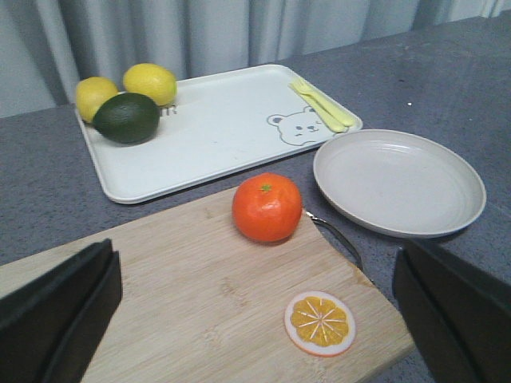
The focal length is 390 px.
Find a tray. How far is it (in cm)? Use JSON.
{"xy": [233, 121], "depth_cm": 58.5}
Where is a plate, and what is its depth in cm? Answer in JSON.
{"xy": [396, 183], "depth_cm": 50.1}
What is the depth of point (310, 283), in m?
0.359
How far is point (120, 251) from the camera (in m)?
0.372
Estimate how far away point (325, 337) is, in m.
0.317
